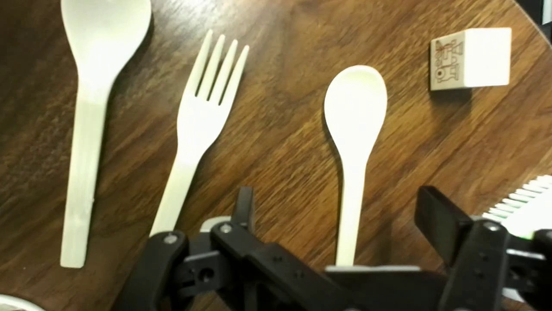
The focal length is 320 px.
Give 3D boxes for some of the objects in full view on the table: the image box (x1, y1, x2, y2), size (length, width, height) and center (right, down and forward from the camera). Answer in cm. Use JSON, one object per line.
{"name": "white wooden block", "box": [430, 28, 511, 90], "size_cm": [3.2, 3.1, 2.9], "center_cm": [11.3, -5.6, 18.9]}

